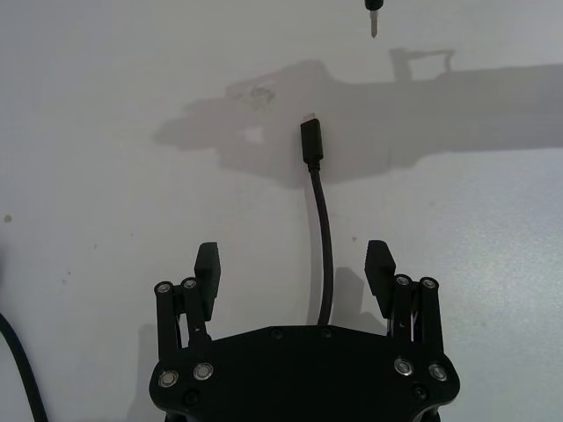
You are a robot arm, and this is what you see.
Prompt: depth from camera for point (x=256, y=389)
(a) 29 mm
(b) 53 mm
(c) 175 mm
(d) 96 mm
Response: (d) 96 mm

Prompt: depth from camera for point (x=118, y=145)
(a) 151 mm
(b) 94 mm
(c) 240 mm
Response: (c) 240 mm

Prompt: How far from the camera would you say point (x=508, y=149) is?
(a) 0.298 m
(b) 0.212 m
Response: (b) 0.212 m

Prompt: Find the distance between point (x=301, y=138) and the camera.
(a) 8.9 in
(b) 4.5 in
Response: (a) 8.9 in

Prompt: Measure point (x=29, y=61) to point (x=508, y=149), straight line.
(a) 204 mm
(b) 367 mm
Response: (b) 367 mm

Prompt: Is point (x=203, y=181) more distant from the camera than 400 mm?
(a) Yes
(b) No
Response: (b) No

